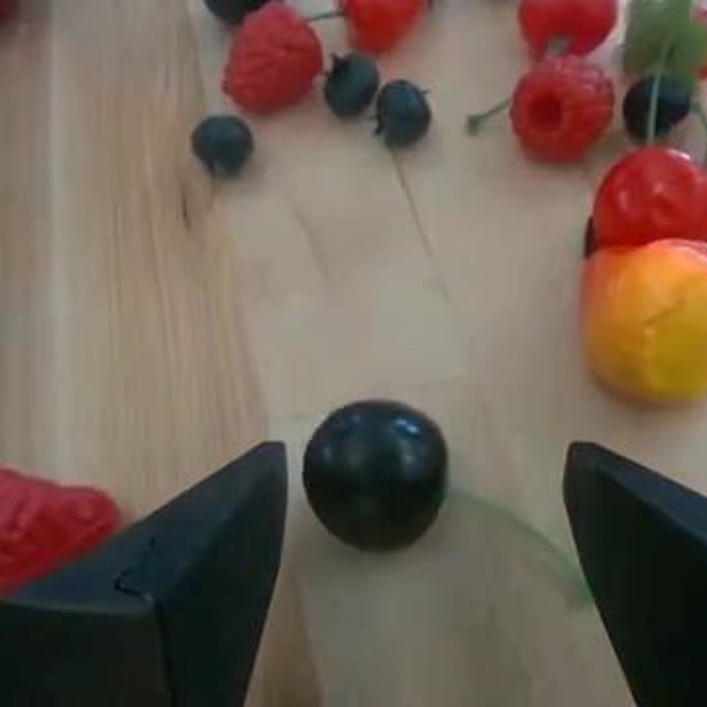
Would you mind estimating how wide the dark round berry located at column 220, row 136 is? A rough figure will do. 14 millimeters
